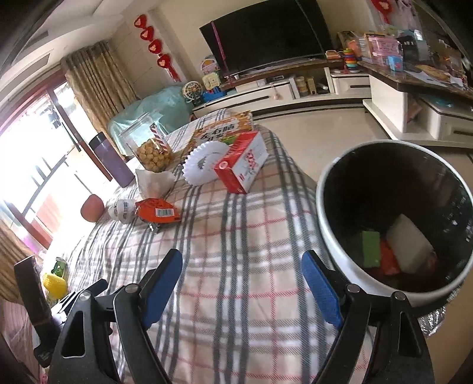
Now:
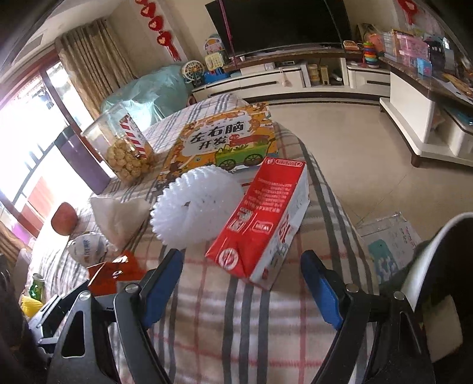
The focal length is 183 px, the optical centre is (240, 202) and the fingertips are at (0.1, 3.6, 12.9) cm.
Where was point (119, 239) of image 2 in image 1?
[154, 195]
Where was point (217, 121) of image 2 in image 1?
[217, 125]
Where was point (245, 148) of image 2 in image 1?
[234, 136]
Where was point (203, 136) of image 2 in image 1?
[208, 134]
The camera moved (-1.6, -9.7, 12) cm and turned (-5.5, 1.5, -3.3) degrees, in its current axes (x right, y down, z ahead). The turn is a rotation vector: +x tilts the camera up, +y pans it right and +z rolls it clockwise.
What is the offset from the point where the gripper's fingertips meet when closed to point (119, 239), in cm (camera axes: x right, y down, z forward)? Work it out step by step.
Match in image 1: (154, 195)
Lens distortion: too large to triangulate
Depth by eye ≈ 18.6 cm
Right of the camera ≈ -14.9 cm
Down from the camera ≈ 4.6 cm
From the fingertips = (right, down, depth) − fingertips = (-14.9, 4.6, 18.6) − (0.1, 3.6, 12.9) = (-15.0, 1.0, 5.7) cm
If I closed now, would that point be between the fingertips? no
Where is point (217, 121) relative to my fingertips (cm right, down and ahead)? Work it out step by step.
Match in image 1: (217, 125)
Lens distortion: too large to triangulate
Depth by eye ≈ 27.4 cm
Right of the camera ≈ -3.8 cm
Down from the camera ≈ -13.1 cm
From the fingertips = (right, down, depth) − fingertips = (-3.8, -13.1, 27.4) − (0.1, 3.6, 12.9) = (-3.9, -16.7, 14.5) cm
If I closed now, would that point be between the fingertips? no
